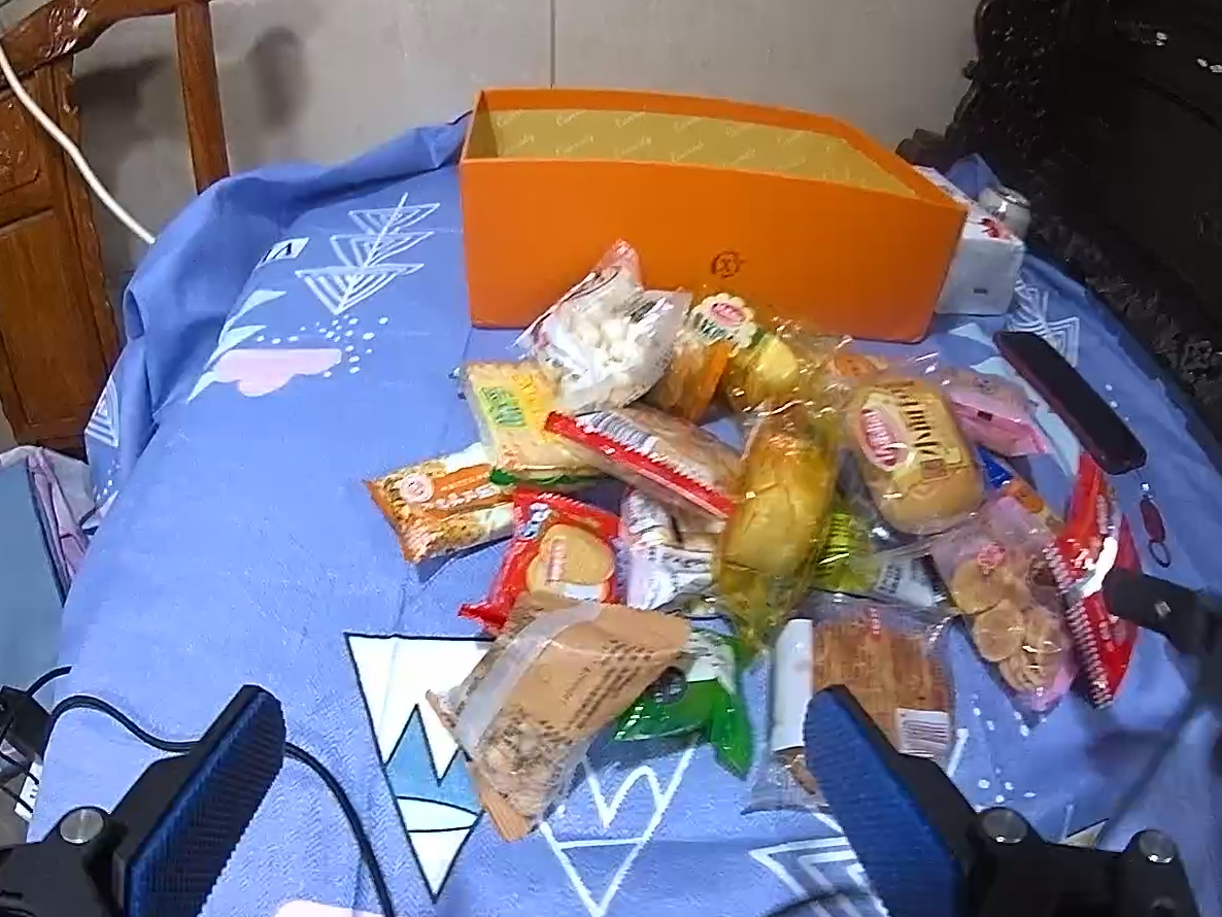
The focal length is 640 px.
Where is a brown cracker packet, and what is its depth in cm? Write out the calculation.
Location: (564, 691)
Edge pixels: (509, 633), (598, 733)
Size in pixels = sqrt((598 - 509)^2 + (733 - 633)^2) = 134 px
Physical size: about 4.3 cm
Distance from the camera = focal length * physical size / size in pixels = 640 * 4.3 / 134 = 20.5 cm
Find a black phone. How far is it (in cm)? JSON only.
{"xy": [1066, 404], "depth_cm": 36.2}
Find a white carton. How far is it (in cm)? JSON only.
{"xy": [985, 259], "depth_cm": 39.5}
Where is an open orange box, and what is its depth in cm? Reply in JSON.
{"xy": [706, 238], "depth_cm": 34.7}
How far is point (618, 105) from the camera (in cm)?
46.0
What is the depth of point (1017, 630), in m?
0.224
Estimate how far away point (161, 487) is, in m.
0.310
